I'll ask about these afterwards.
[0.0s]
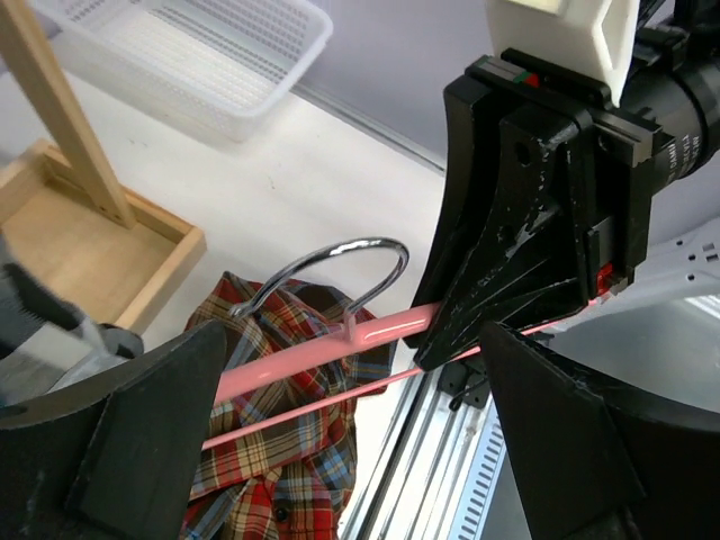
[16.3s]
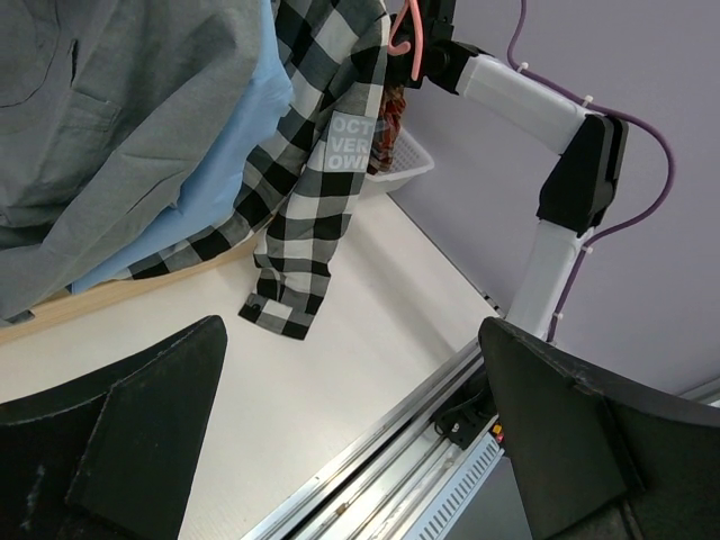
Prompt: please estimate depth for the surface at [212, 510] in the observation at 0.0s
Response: 38.1 centimeters

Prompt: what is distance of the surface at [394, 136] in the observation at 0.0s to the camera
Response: 77.1 centimeters

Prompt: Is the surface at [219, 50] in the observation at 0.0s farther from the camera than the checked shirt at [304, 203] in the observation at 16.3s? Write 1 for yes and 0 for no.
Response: 1

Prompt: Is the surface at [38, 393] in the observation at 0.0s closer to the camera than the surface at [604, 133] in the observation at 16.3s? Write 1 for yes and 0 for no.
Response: 1

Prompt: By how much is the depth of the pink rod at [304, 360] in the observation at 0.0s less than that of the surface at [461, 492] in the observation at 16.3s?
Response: 42.6 centimeters

